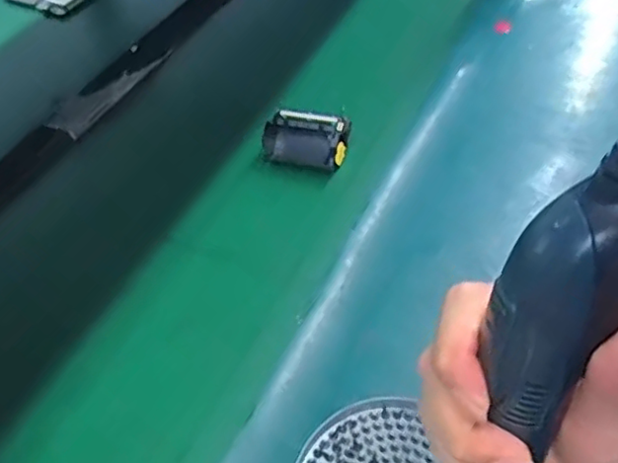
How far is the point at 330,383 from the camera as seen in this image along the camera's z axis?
0.401 meters

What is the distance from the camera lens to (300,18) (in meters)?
0.712

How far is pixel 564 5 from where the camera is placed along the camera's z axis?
0.720m

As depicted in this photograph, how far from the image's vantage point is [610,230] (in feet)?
0.617

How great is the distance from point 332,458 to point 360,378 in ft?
0.173

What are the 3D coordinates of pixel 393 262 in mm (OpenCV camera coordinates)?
(62, 22, 469)

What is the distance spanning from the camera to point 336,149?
53.8cm

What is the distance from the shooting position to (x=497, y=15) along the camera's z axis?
69.8 cm

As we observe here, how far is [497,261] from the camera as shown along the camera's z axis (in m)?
0.474

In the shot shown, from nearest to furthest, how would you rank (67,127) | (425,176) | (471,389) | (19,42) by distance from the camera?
(471,389)
(425,176)
(67,127)
(19,42)

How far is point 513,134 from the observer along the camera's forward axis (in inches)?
22.48

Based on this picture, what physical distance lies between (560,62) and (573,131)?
0.363 ft

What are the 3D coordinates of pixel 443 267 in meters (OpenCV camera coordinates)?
(0.098, 0.025, 0.467)

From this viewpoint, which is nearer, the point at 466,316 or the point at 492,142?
the point at 466,316

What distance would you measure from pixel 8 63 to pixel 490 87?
55.3 centimetres

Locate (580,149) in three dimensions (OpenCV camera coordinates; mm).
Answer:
(237, -72, 553)

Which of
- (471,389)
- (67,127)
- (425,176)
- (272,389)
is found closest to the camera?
(471,389)

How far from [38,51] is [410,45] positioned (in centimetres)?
46.2

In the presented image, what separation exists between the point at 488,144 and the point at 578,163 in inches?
2.94

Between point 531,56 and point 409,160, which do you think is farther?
point 531,56

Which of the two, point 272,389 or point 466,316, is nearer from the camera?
point 466,316

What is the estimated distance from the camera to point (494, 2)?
28.16 inches

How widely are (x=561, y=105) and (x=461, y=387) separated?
44.8 centimetres
